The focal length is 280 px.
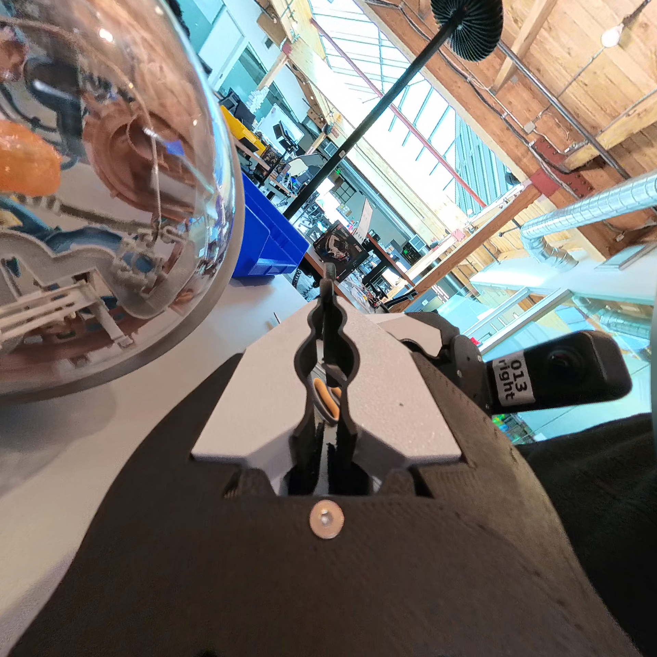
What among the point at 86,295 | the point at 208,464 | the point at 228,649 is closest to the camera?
the point at 228,649

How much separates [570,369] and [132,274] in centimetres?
25.4

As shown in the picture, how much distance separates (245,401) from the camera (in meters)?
0.077

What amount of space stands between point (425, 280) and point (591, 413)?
2.334 metres

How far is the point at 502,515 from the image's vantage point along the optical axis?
53mm

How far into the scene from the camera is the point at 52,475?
0.143m

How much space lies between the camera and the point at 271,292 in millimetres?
543

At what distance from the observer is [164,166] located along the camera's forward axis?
115 mm

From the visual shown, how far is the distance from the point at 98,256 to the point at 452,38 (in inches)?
75.64

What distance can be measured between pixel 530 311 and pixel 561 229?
1.096 m

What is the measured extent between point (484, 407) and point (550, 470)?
0.120 metres

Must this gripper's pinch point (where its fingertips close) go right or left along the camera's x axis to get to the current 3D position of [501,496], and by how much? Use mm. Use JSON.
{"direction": "right", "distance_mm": 35}

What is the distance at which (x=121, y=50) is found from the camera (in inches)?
3.83

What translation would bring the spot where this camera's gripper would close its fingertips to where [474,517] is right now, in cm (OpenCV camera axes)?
(2.7, 5.1, -9.9)

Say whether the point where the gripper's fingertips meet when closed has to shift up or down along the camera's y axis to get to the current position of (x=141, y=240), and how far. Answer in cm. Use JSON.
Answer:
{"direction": "up", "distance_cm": 2.2}

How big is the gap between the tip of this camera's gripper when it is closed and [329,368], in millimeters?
38

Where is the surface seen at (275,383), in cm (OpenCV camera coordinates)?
(-1.6, 1.6, 8.3)

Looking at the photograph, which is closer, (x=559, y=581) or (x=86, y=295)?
(x=559, y=581)

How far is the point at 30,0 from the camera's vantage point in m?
0.080

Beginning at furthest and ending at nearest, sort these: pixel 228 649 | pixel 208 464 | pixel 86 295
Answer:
1. pixel 86 295
2. pixel 208 464
3. pixel 228 649

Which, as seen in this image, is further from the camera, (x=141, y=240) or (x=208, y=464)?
(x=141, y=240)

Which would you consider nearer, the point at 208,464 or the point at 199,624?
the point at 199,624

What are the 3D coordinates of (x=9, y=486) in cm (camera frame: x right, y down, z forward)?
(-15.0, 7.4, 13.0)

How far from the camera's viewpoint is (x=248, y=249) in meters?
0.428

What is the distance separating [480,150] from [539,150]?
60.33 inches

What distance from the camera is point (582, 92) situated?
9.134 ft

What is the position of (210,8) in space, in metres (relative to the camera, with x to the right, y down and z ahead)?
(-2.111, -5.749, 4.950)
